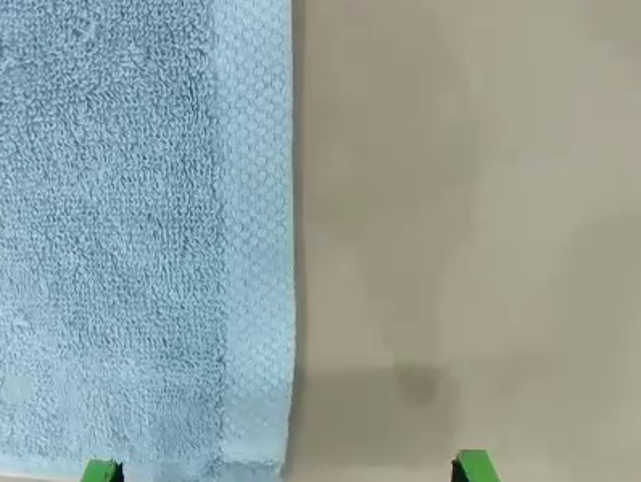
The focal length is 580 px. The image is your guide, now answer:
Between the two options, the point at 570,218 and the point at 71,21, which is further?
the point at 570,218

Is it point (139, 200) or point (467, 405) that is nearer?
point (139, 200)

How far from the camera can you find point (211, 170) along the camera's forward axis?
135 mm

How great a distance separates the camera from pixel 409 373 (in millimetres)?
153

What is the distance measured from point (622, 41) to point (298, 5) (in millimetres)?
83

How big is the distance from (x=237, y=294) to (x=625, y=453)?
138mm

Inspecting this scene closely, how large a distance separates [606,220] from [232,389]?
0.364 ft

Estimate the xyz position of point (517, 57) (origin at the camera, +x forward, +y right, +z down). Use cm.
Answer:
(13.3, 4.8, -4.5)

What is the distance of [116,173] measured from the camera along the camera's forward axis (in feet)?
0.438

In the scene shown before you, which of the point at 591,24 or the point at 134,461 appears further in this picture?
the point at 134,461

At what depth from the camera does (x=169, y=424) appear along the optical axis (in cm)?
15.2

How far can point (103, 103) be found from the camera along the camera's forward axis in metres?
0.129

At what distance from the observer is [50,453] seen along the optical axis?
0.153m

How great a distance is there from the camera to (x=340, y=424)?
0.512 feet

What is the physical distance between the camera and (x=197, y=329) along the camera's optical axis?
0.146 m

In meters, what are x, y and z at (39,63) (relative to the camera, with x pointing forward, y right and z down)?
(0.125, -0.066, -0.044)

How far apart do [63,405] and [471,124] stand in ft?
0.432

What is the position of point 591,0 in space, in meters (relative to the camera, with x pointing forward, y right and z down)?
(0.130, 0.069, -0.062)

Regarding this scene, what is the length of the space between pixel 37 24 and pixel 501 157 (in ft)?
0.382

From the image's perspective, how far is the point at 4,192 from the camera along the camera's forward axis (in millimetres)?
132

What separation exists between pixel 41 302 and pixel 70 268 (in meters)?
0.013
